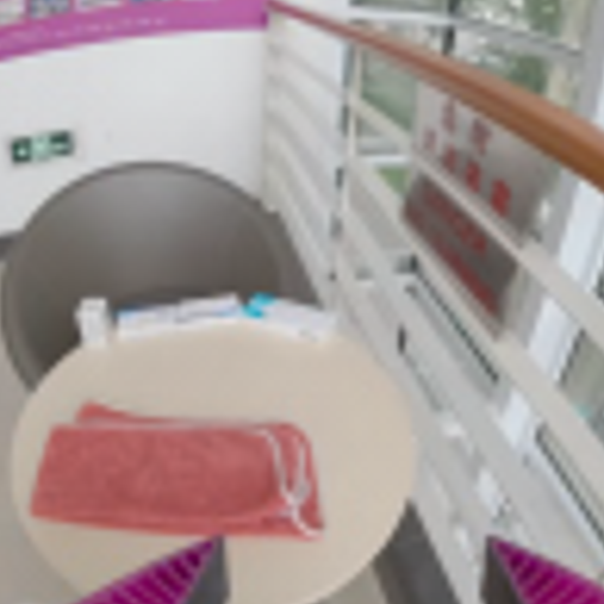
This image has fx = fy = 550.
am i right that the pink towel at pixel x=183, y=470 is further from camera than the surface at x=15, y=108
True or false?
False
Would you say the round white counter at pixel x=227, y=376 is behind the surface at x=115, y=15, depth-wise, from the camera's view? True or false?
False
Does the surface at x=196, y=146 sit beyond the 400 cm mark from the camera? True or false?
False
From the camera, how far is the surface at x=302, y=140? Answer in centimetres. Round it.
Around 209 cm
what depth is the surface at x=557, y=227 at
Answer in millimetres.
Around 1662 mm
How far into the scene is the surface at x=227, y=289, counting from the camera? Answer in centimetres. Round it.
Around 154 cm
